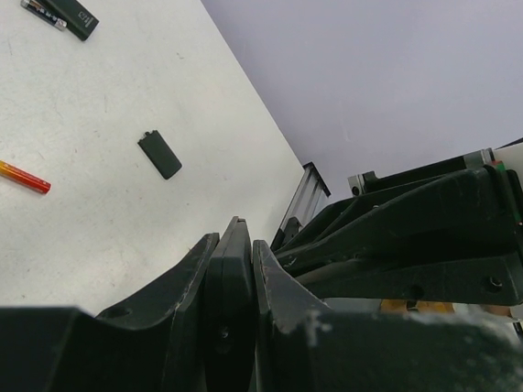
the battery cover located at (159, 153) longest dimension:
5.8cm
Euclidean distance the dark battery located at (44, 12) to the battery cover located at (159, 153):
18.5cm
